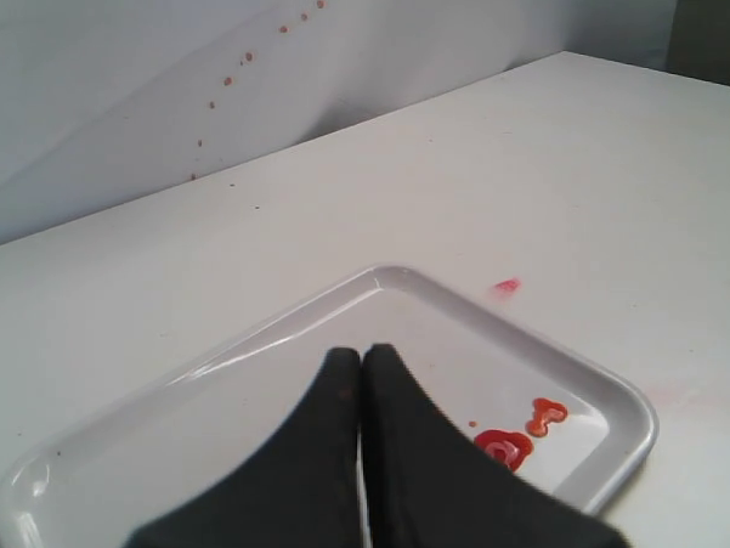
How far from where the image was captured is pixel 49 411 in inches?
12.50

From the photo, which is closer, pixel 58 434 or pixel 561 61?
pixel 58 434

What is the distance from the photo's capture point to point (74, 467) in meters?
0.286

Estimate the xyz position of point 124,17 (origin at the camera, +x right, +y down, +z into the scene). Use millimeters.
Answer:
(-179, -191, 441)

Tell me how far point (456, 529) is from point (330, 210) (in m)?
0.439

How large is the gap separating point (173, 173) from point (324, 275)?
21.0cm

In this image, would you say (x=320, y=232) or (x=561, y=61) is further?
(x=561, y=61)

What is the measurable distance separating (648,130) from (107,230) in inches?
19.78

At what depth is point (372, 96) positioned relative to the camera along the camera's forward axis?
65.8 centimetres

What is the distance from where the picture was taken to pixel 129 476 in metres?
0.281

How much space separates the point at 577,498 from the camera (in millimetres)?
265

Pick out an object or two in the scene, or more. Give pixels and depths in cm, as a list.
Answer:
- tray (394, 282): 39.8 cm

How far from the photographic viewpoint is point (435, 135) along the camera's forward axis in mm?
611

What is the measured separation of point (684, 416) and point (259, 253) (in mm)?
286

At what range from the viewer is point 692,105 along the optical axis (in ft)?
2.082

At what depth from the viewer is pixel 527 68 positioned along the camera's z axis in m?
0.772

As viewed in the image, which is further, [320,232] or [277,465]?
[320,232]

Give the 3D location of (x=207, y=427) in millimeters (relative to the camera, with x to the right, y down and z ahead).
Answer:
(-79, 77, 303)
